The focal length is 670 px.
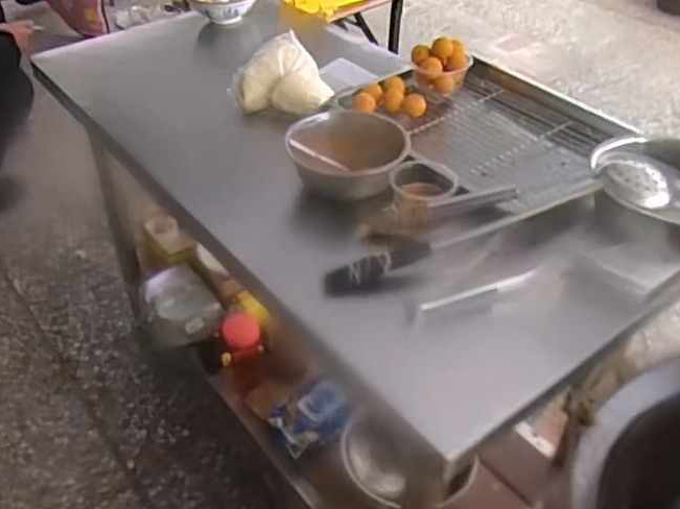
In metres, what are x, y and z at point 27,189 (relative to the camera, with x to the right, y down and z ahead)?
(-1.036, -0.217, 2.160)

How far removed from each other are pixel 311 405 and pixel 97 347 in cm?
72.4

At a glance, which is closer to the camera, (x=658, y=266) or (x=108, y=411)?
(x=658, y=266)

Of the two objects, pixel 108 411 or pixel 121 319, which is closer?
pixel 108 411

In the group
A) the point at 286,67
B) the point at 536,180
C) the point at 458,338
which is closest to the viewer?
the point at 458,338

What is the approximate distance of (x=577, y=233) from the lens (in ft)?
2.969

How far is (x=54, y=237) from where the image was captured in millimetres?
2139

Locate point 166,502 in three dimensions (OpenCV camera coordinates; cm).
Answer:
(-38.4, 55.0, 145.9)

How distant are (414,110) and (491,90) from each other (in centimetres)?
19.2

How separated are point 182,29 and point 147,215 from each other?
477 millimetres

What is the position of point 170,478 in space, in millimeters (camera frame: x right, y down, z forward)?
(-385, 510, 1499)

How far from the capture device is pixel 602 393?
0.840 metres

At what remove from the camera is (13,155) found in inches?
84.32

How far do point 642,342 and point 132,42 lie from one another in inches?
60.59

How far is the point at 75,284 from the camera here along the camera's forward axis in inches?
77.72

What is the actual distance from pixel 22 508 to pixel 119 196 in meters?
0.767

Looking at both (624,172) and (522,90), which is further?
(522,90)

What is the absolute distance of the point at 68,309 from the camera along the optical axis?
6.282 feet

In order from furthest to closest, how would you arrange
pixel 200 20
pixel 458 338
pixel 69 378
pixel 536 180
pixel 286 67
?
pixel 69 378
pixel 200 20
pixel 286 67
pixel 536 180
pixel 458 338

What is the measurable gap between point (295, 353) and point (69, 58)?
0.780 meters

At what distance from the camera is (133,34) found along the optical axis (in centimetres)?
144.8

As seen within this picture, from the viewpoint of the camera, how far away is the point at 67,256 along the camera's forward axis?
205.2 centimetres

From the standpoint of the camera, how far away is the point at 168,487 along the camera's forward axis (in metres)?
1.484
